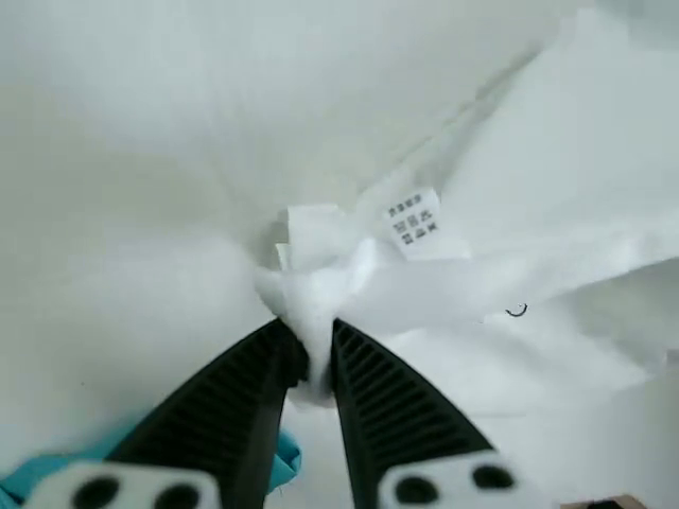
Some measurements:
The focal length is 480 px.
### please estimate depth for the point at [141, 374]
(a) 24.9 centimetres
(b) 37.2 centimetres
a

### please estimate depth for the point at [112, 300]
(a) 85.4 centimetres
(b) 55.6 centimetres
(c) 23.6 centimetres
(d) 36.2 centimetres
c

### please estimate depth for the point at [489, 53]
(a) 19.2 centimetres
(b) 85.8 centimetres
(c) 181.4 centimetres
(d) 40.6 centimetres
a

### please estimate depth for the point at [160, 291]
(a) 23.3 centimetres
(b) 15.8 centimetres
a

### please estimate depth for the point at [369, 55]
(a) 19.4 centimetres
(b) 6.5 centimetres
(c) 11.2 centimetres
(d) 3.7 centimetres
a

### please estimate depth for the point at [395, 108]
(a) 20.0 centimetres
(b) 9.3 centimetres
a

